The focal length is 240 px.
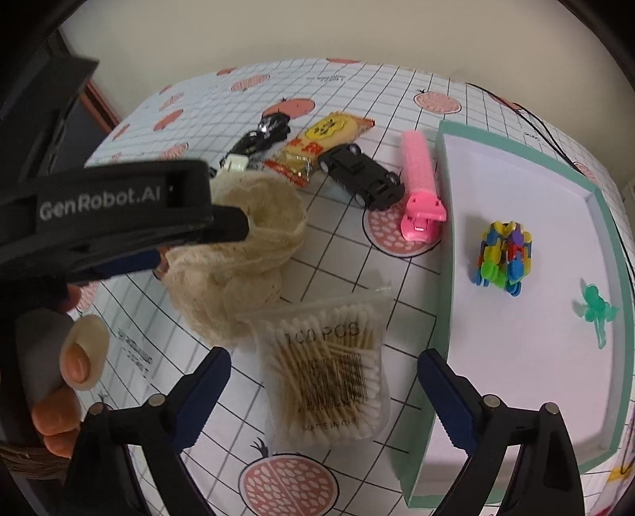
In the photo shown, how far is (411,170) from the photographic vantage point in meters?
0.161

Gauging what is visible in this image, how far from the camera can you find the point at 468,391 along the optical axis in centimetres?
7.1

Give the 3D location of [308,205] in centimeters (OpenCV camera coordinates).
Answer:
(-1.0, -6.0, 19.1)

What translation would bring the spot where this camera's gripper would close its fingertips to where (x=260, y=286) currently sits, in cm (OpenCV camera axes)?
(-3.8, -3.3, 1.7)

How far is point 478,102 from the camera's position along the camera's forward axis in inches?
8.97

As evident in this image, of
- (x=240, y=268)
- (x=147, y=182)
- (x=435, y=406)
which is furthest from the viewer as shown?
(x=240, y=268)

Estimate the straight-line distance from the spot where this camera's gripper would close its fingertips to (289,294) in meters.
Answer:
0.050

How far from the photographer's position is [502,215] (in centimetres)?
16.0

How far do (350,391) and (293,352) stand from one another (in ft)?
0.118

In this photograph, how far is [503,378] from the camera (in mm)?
119

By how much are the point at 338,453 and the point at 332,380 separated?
57mm

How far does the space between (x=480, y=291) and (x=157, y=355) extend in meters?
0.251

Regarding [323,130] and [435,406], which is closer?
[435,406]

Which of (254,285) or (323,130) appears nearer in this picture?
(254,285)

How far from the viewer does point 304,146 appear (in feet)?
0.602

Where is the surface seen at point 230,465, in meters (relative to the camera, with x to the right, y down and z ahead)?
(-0.063, 0.129, 0.126)

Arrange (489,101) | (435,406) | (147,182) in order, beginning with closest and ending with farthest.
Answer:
(147,182) → (435,406) → (489,101)

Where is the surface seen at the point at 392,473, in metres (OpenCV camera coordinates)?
(0.044, 0.120, 0.112)

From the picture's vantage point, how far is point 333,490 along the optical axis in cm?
11.3

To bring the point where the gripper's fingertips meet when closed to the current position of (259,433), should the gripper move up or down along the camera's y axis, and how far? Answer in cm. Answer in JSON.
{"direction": "down", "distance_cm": 6.3}

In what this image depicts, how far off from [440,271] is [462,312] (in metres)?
0.032

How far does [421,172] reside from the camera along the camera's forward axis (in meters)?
0.157

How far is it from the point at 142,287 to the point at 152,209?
0.609ft

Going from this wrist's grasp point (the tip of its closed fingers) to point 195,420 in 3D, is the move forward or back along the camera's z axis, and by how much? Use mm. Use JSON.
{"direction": "back", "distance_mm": 60}

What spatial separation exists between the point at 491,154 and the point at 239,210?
240mm

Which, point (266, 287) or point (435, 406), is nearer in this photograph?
point (435, 406)

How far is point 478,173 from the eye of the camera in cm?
17.7
